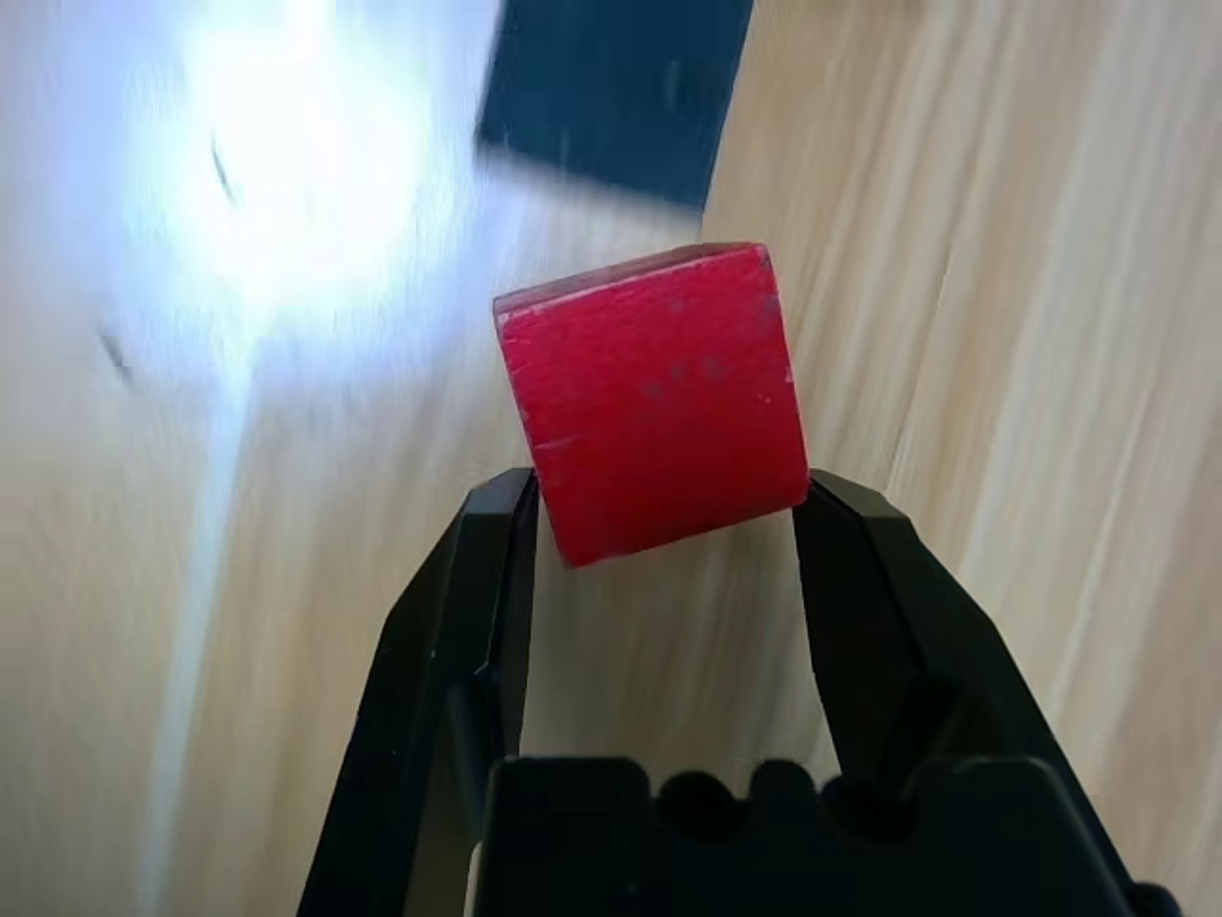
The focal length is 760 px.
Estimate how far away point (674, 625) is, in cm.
17.0
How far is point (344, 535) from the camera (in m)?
0.158
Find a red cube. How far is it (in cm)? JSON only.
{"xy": [657, 400], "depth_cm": 11.1}
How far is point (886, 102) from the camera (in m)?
0.162
